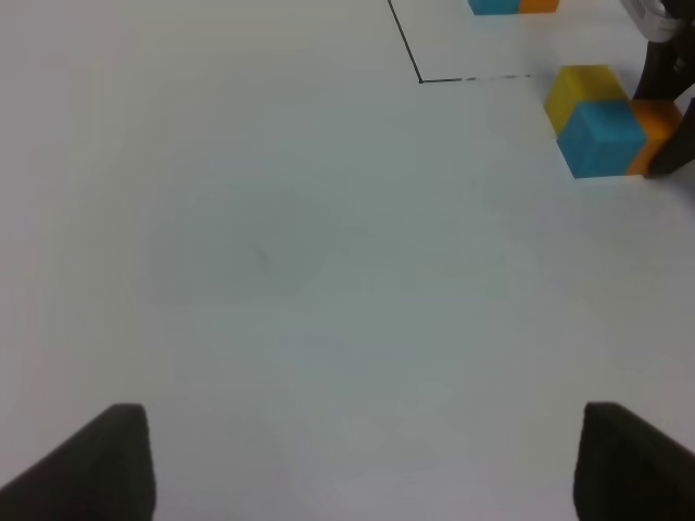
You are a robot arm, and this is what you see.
Point <616, 350> and point <13, 47> differ in depth, and the closer of them is point <616, 350>.
Point <162, 290> and point <73, 21> differ in depth, and the closer of them is point <162, 290>.
Point <61, 483> and point <344, 393> differ in depth, and the closer of them is point <61, 483>.
The estimated depth of point <47, 183> from the camera is 43 cm.
Taking depth into account, point <13, 47> and point <73, 21> are 5 cm apart.
The direct distance between point <616, 350> and point <61, 483> works out to 37 cm.
